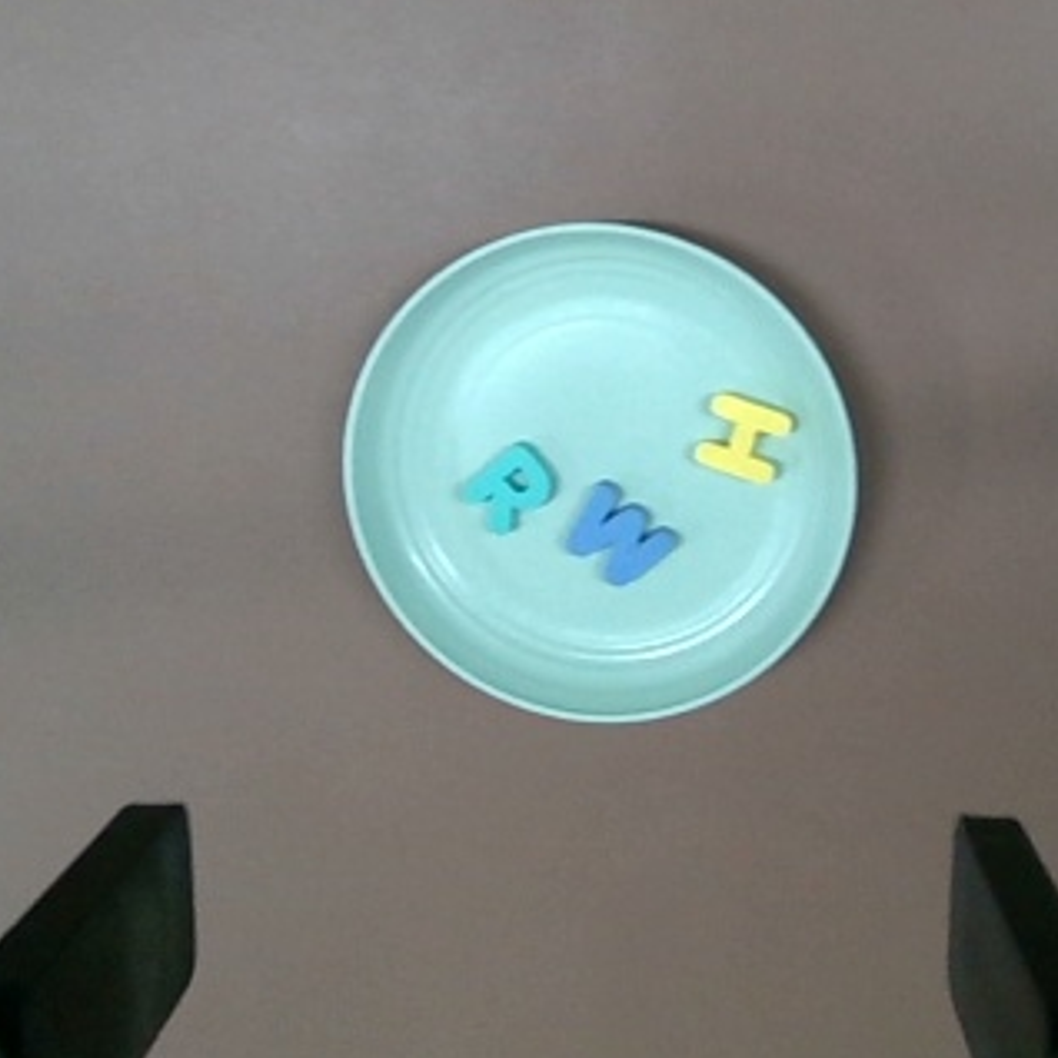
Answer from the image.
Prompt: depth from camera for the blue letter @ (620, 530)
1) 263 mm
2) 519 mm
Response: 2) 519 mm

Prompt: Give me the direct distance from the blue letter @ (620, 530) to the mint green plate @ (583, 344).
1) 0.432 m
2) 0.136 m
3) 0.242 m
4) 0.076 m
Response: 4) 0.076 m

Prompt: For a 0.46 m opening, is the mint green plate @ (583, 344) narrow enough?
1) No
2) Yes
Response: 2) Yes

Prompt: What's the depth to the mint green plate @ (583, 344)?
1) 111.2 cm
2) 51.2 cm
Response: 2) 51.2 cm

